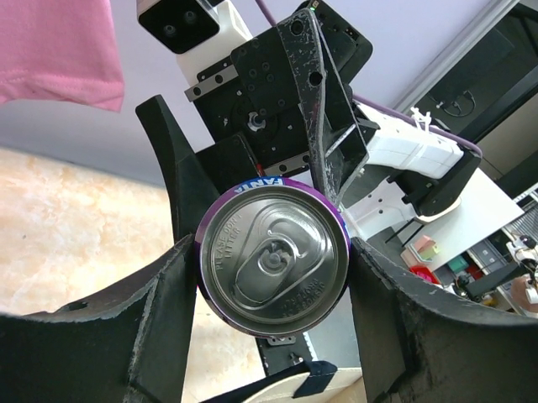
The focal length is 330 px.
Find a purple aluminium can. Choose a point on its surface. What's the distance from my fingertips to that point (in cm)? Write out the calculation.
Where the fingertips would meet: pixel (275, 244), depth ≈ 14.9 cm
Purple aluminium can: pixel (271, 239), depth ≈ 12.0 cm
Ahead = object depth - fingertip depth = 12.0 - 14.9 = -2.9 cm
Right of the fingertips ≈ -0.1 cm
Down from the fingertips ≈ -0.5 cm
Straight-line distance = √(ahead² + right² + down²) = √((-2.9)² + (-0.1)² + (-0.5)²) = 2.9 cm
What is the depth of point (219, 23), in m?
0.23
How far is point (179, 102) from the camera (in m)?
0.63
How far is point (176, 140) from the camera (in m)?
0.23
